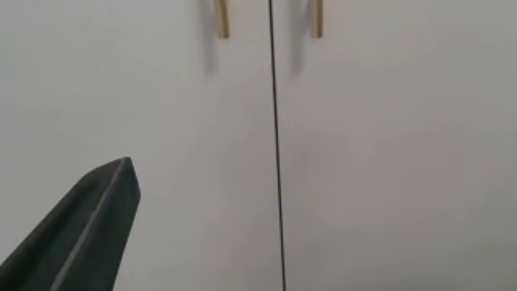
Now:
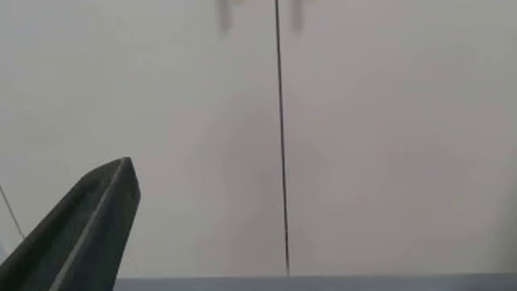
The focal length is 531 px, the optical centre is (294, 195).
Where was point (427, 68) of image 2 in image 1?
[450, 114]
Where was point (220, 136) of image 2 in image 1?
[207, 188]
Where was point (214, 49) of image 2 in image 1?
[197, 92]
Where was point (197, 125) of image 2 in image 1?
[180, 176]
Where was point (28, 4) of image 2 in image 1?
out of view
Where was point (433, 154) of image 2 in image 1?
[454, 207]
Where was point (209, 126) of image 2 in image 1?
[194, 178]
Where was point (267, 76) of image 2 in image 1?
[261, 123]
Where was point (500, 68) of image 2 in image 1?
out of view
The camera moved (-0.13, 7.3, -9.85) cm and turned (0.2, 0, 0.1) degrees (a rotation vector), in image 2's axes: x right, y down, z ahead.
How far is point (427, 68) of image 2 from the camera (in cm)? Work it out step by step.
Match in image 1: (450, 114)
Lens distortion: small
Without the rotation = (450, 114) rotated by (-0.2, 0, -0.1) degrees = (450, 116)
Parallax in y = 116 - 68 = 48 px
Pixels from centre = 116 - 195 = -79 px
Depth = (focal length * move down - pixels from centre * move ahead) / parallax = (531 * 7.3 - (-79) * (-9.85)) / 48 = (3876.3 - 778.15) / 48 = 3098.15 / 48 = 64.5 cm
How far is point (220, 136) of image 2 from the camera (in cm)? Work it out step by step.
Match in image 1: (207, 188)
Lens distortion: small
Without the rotation = (207, 188) rotated by (-0.2, 0, -0.1) degrees = (207, 190)
Parallax in y = 190 - 136 = 54 px
Pixels from centre = 190 - 195 = -5 px
Depth = (focal length * move down - pixels from centre * move ahead) / parallax = (531 * 7.3 - (-5) * (-9.85)) / 54 = (3876.3 - 49.25) / 54 = 3827.05 / 54 = 70.9 cm
